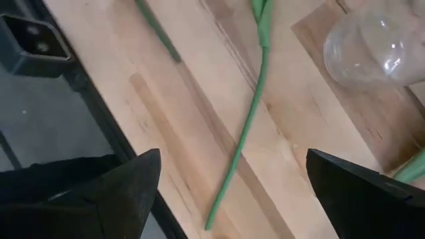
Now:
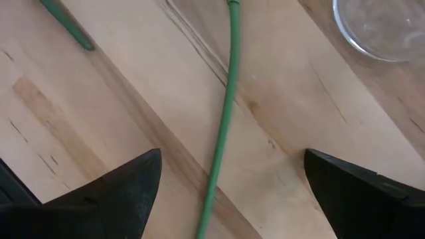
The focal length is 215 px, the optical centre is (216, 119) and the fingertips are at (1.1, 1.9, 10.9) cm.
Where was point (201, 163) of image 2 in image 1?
[234, 138]
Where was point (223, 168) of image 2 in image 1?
[246, 143]
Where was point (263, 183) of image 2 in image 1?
[270, 155]
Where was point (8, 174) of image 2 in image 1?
[119, 132]
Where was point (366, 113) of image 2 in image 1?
[340, 120]
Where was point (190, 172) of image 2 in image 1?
[226, 143]
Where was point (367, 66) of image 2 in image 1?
[343, 91]
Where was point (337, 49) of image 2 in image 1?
[325, 79]
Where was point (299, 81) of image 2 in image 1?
[299, 96]
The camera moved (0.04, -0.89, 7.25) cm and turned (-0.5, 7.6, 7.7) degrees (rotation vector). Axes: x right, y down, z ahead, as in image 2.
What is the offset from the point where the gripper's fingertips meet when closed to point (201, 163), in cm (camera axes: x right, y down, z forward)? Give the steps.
In image 1: (234, 138)
Lens distortion: small
With the camera's turn undone = (234, 138) rotated by (0.5, -7.6, -7.7) degrees = (208, 135)
Parallax in y = 135 - 163 = -28 px
Pixels from centre = 135 - 119 = 16 px
Depth = (focal length × move down - pixels from centre × move ahead) / parallax = (215 × (-0.89) - 16 × 7.25) / (-28) = (-191.35 - 116) / (-28) = -307.35 / (-28) = 11.0 cm
Right of the camera = (x - centre x) × depth / focal length = (201 - 216) × 11.0 / 215 = -0.8 cm
Down from the camera = (y - centre y) × depth / focal length = (163 - 119) × 11.0 / 215 = 2.3 cm
From the fingertips = (right, down, depth) - fingertips = (-0.8, 2.3, 11.0) - (1.1, 1.9, 10.9) = (-1.9, 0.4, 0.1) cm
Between the fingers? yes
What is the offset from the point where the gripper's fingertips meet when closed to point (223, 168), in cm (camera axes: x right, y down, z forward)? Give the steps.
In image 1: (246, 143)
Lens distortion: small
With the camera's turn undone = (246, 143) rotated by (0.5, -7.6, -7.7) degrees = (220, 139)
Parallax in y = 139 - 168 = -29 px
Pixels from centre = 139 - 119 = 20 px
Depth = (focal length × move down - pixels from centre × move ahead) / parallax = (215 × (-0.89) - 20 × 7.25) / (-29) = (-191.35 - 145) / (-29) = -336.35 / (-29) = 11.6 cm
Right of the camera = (x - centre x) × depth / focal length = (223 - 216) × 11.6 / 215 = 0.4 cm
Down from the camera = (y - centre y) × depth / focal length = (168 - 119) × 11.6 / 215 = 2.6 cm
From the fingertips = (right, down, depth) - fingertips = (0.4, 2.6, 11.6) - (1.1, 1.9, 10.9) = (-0.7, 0.7, 0.7) cm
Between the fingers? maybe
